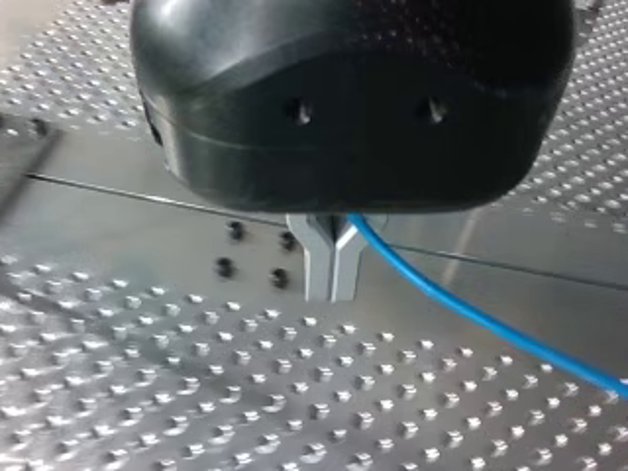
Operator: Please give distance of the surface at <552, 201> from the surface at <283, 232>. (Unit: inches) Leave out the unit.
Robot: 7.4
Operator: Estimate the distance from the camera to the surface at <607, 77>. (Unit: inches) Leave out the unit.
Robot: 21.5
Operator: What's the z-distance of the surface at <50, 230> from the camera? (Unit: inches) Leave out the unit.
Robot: 12.8
